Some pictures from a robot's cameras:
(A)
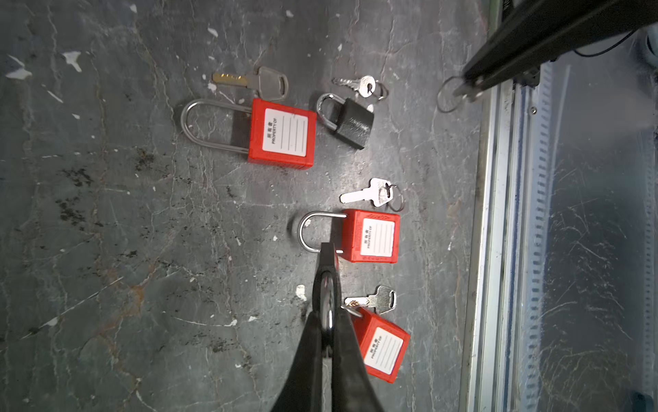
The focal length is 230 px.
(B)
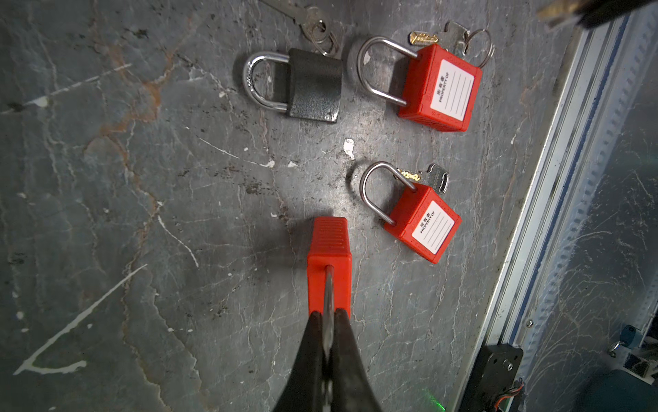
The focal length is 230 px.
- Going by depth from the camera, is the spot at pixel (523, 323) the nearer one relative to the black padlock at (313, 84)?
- no
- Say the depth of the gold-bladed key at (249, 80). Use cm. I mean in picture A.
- 17.0 cm
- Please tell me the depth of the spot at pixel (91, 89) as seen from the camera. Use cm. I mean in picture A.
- 13.6 cm
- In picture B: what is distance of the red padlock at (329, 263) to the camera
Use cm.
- 10.4 cm
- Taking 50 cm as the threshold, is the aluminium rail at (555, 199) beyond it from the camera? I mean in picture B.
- no
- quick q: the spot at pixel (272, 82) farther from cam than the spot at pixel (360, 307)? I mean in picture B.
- no
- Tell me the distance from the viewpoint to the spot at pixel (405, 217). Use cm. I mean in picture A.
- 22.3 cm
